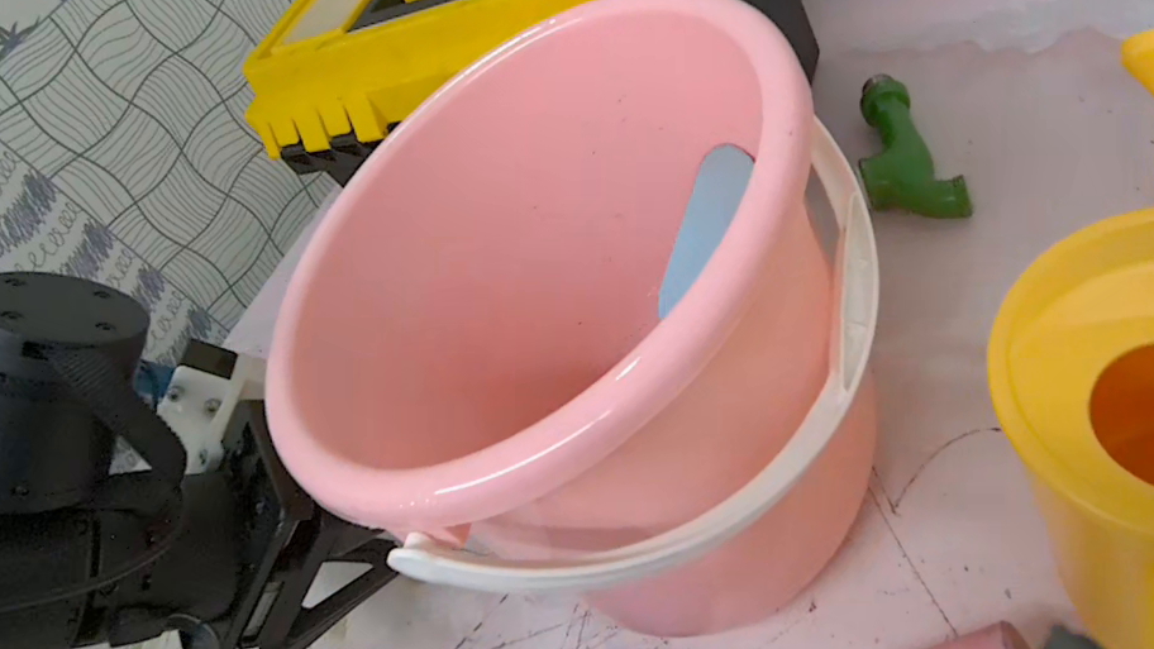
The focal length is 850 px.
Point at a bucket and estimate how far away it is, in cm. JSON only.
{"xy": [624, 451], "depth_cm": 24.0}
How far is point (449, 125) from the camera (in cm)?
38.3
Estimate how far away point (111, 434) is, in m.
0.298
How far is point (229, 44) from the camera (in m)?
0.800
